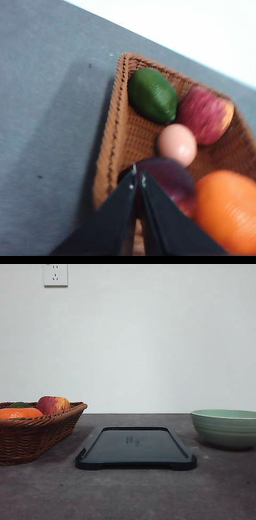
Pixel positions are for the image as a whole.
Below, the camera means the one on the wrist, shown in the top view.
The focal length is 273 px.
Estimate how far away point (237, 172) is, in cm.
33.4
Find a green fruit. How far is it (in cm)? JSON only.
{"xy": [153, 94], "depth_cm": 35.3}
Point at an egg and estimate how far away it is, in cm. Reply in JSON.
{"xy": [177, 144], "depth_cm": 29.8}
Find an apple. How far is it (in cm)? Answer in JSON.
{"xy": [205, 114], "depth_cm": 34.6}
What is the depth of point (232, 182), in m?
0.249
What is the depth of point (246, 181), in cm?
25.9
